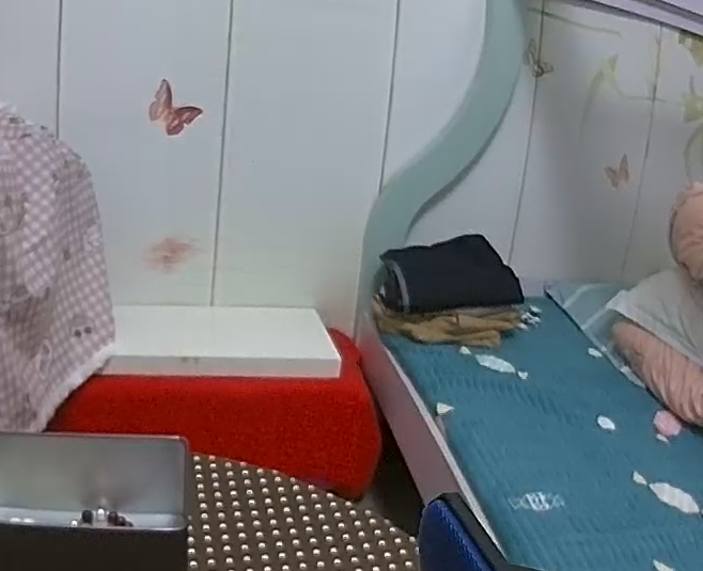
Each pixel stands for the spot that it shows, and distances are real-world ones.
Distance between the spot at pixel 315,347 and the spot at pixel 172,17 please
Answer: Just about 2.8 feet.
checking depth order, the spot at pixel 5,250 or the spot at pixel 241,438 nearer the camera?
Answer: The spot at pixel 5,250 is the nearer one.
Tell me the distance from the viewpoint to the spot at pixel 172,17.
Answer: Looks like 4.7 feet.
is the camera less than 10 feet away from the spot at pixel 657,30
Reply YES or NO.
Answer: YES
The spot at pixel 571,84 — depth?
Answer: Close to 5.6 feet.
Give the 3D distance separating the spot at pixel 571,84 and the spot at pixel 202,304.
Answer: I get 3.8 feet.
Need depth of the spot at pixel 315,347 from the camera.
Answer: 4.9 feet, roughly.
